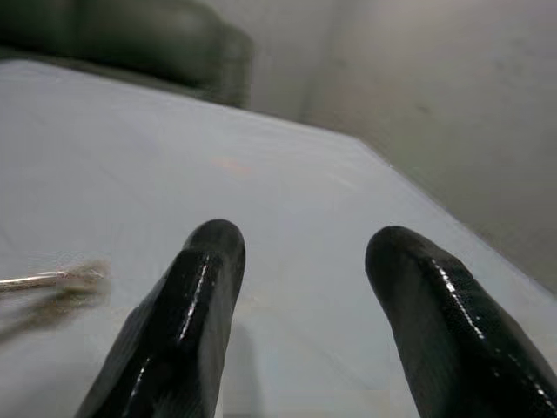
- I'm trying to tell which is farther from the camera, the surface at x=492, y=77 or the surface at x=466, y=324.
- The more distant is the surface at x=492, y=77.
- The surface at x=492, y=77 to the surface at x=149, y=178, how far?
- Just about 0.853 m.
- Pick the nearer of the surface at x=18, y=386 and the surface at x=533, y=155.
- I'd say the surface at x=18, y=386.
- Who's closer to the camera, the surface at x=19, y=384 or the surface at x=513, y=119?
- It's the surface at x=19, y=384.
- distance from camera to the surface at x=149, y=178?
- Maybe 0.364 m.
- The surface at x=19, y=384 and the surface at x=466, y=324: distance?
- Around 0.177 m, point to point.
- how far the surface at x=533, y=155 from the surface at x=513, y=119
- 0.093 m or so.
